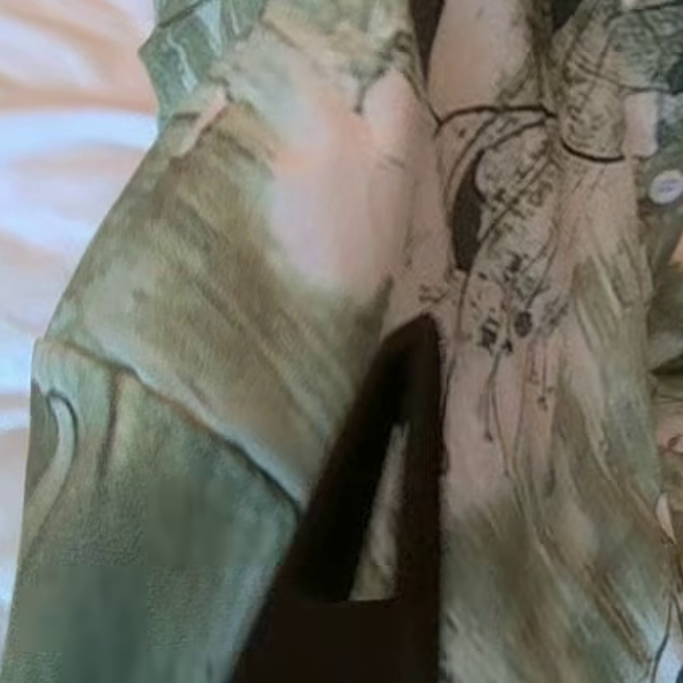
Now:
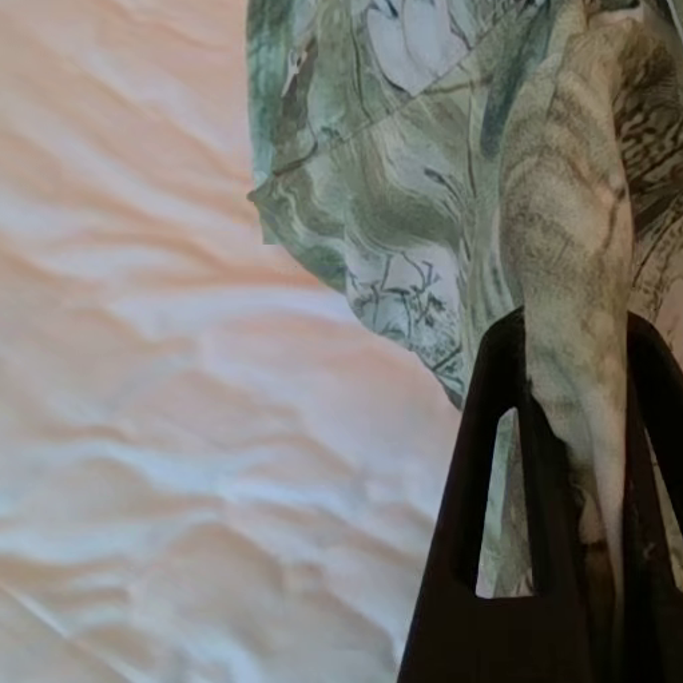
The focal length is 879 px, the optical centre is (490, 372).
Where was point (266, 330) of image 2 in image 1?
[80, 170]
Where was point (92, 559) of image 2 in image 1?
out of view
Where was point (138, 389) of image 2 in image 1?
out of view
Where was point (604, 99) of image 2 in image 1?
moved
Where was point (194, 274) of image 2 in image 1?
out of view
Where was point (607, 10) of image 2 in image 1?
out of view
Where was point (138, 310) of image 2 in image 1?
out of view
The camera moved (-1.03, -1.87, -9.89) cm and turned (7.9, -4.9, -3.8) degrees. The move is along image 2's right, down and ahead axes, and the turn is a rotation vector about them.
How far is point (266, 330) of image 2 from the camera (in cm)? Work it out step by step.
In image 1: (80, 170)
Lens distortion: small
With the camera's turn undone = (80, 170) rotated by (-7.9, 4.9, 3.8) degrees = (186, 276)
Parallax in x = 186 - 266 = -80 px
Pixels from centre = 186 - 490 = -304 px
Depth = (focal length × move right - pixels from centre × move ahead) / parallax = (879 × (-1.03) - (-304) × (-9.89)) / (-80) = (-905.37 - 3006.56) / (-80) = -3911.93 / (-80) = 48.9 cm
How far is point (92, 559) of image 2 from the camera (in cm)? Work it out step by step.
In image 1: out of view, so can't triangulate
Depth by eye ≈ 41.2 cm
